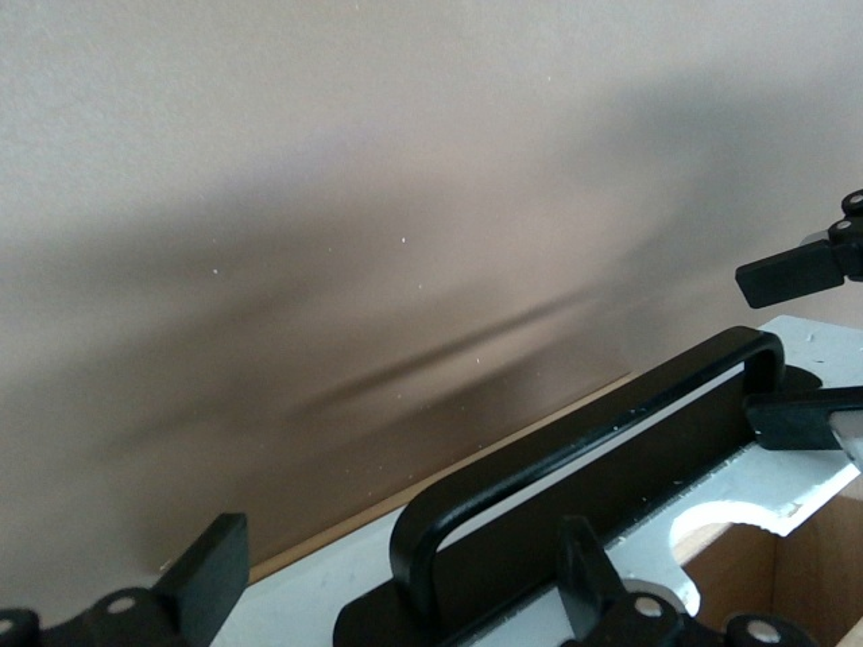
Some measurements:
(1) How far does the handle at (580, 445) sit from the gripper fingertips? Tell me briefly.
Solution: 62 mm, roughly.
